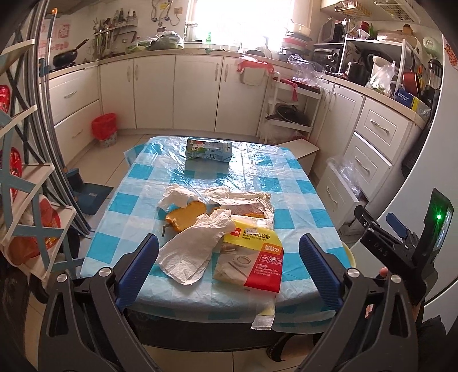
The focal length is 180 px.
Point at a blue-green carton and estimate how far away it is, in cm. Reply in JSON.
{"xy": [207, 149], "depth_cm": 45.0}
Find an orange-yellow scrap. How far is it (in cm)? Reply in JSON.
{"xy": [186, 217], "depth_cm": 30.6}
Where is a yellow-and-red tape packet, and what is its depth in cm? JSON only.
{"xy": [254, 257], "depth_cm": 25.1}
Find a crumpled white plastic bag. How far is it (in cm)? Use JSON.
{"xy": [194, 252], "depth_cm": 26.1}
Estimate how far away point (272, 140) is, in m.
1.293
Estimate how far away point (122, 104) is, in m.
1.246
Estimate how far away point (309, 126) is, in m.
1.222
